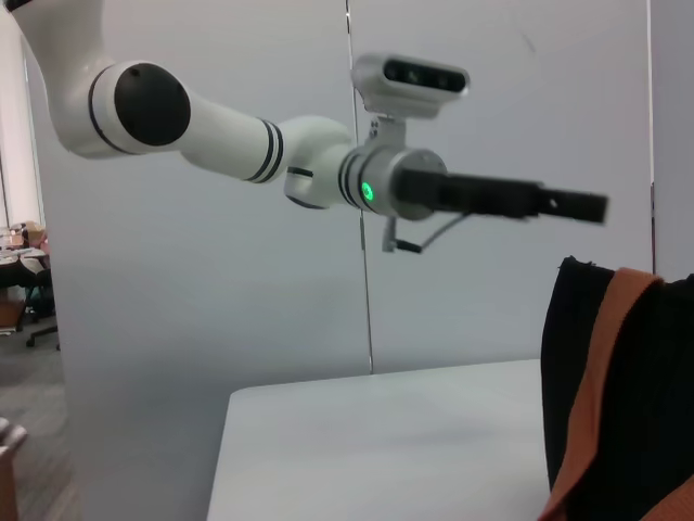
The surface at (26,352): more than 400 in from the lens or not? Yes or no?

No

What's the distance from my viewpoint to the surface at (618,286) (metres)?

0.313 m

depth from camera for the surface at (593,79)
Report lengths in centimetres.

87.8 cm

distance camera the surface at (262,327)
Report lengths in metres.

0.866 m

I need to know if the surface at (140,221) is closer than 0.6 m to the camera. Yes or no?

No

